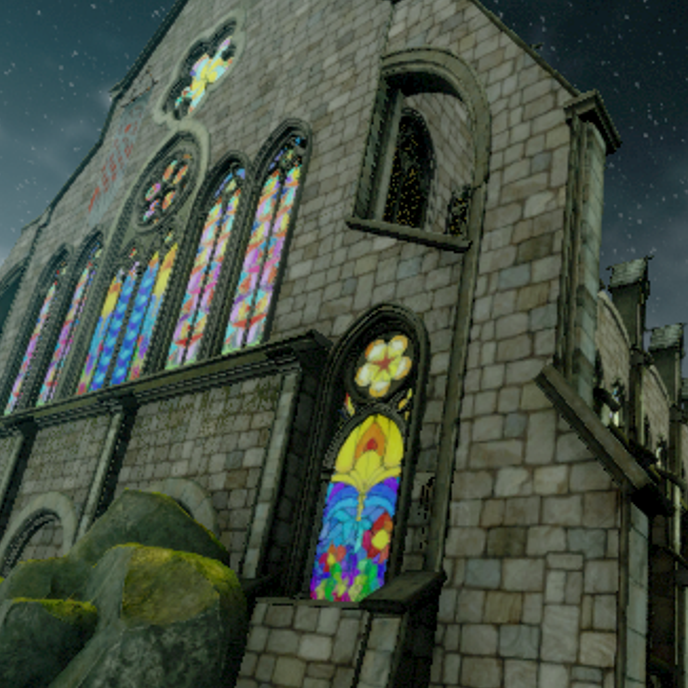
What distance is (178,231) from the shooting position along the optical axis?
20070 mm

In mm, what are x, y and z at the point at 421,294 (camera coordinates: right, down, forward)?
(1388, -787, 12136)

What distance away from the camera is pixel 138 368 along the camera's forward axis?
63340mm

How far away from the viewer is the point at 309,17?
800 inches

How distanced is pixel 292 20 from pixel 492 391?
15055 mm

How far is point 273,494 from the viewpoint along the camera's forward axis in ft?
36.7

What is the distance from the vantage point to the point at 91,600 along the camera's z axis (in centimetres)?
923

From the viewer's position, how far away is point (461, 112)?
19.8 metres

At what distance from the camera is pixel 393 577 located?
30.7ft

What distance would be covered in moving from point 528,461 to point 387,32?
11.7 meters

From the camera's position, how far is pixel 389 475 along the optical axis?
14.0 metres

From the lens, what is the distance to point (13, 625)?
8.38 m

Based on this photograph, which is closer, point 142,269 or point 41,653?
point 41,653

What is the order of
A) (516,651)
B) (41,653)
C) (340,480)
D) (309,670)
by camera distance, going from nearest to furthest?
(516,651) → (41,653) → (309,670) → (340,480)

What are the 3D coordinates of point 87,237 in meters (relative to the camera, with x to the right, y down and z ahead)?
(-8.43, -3.31, 23.80)

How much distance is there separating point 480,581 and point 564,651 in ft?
4.80

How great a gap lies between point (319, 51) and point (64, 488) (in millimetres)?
12847

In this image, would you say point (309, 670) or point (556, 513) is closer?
point (556, 513)

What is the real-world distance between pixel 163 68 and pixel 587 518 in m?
23.7

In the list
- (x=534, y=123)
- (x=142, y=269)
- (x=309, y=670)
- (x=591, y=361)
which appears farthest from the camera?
(x=142, y=269)

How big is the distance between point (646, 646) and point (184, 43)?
81.8 ft

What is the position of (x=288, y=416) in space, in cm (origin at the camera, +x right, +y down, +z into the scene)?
(-96, 134, 1190)
